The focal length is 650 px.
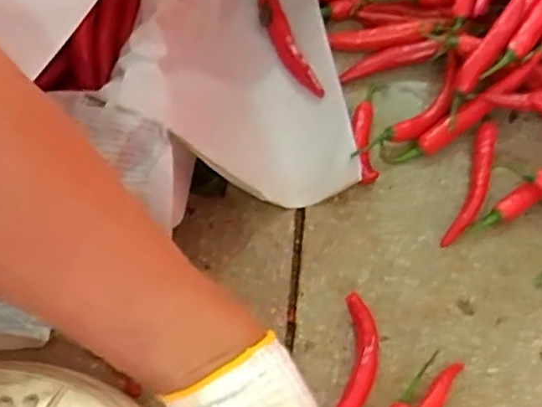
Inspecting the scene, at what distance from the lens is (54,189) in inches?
10.91

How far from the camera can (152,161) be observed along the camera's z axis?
0.449 meters

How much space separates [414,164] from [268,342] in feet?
1.052

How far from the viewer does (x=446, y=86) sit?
0.636m

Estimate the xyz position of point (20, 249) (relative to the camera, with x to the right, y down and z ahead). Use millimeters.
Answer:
(-105, 20, 283)

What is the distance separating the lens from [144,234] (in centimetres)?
31.1

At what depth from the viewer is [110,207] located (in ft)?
0.972

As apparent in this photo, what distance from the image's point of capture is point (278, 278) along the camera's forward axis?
547mm

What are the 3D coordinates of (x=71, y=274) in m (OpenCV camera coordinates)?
(-0.087, 0.031, 0.292)

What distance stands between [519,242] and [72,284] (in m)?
0.409

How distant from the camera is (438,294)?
54.1cm

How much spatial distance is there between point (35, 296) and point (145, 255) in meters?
0.051

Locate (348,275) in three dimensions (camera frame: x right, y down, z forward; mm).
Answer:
(66, 62, 553)

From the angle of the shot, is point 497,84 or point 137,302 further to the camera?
point 497,84

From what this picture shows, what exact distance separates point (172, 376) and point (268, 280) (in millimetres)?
225

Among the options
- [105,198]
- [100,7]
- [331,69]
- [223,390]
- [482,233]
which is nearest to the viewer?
[105,198]

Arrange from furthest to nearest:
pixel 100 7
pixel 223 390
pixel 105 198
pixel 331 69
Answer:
pixel 331 69 > pixel 100 7 > pixel 223 390 > pixel 105 198

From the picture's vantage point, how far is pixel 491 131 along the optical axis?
0.611 m

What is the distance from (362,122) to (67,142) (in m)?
0.378

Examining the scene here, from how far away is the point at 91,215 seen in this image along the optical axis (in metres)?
0.288

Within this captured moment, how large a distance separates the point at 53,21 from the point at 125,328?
7.40 inches

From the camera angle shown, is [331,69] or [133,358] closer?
[133,358]

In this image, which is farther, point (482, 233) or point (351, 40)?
point (351, 40)
